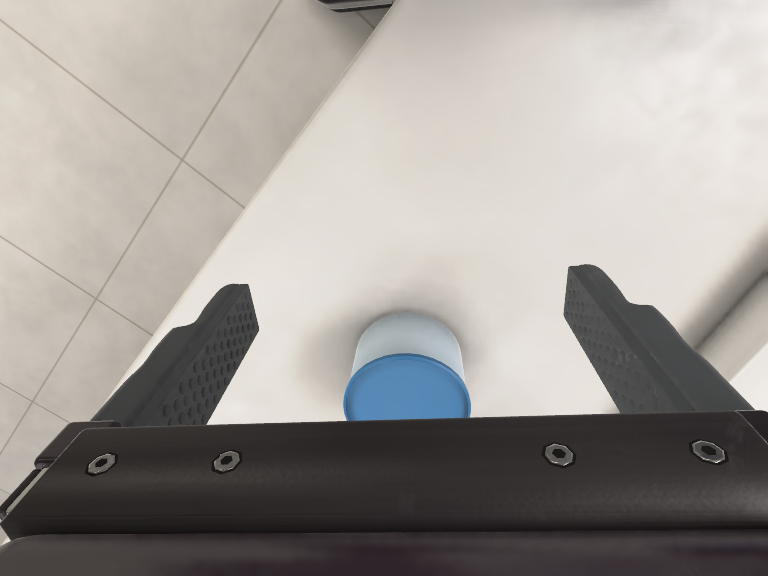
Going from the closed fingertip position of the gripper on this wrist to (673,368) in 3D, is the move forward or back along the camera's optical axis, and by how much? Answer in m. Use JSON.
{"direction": "back", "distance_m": 0.063}

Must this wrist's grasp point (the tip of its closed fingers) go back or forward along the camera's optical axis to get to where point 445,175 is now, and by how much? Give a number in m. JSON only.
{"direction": "forward", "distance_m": 0.196}

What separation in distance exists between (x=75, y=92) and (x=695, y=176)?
145.0 cm

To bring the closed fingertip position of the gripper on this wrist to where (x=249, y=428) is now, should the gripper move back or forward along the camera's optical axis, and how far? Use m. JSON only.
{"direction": "back", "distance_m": 0.086}

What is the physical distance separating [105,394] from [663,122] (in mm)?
1920

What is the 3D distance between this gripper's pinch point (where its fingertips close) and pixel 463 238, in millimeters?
230

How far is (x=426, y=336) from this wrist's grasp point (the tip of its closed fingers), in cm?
22.3

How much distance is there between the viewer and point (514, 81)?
1.071 ft

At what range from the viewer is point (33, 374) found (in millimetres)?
1682

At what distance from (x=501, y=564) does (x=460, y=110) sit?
1.086ft

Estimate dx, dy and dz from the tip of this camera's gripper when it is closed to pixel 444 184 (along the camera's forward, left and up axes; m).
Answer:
(0.199, -0.040, 0.086)

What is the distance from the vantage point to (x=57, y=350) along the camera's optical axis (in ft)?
5.33

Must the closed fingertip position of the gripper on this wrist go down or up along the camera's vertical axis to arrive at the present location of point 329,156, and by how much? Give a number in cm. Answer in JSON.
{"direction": "up", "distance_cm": 10.7}

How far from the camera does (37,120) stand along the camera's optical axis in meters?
1.27

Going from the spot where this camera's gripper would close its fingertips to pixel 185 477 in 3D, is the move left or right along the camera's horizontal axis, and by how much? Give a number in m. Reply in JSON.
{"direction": "left", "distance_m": 0.038}

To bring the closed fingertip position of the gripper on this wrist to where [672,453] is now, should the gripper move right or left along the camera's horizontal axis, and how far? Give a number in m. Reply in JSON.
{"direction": "right", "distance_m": 0.034}

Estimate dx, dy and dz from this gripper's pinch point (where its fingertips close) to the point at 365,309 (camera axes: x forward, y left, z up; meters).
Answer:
(0.254, 0.025, -0.016)

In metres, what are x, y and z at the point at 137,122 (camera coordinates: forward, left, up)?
(1.251, 0.676, 0.454)

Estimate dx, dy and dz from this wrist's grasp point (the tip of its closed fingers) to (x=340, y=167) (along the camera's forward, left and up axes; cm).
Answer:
(19.8, 4.2, 10.0)

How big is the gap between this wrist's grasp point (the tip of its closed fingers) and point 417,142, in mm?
220
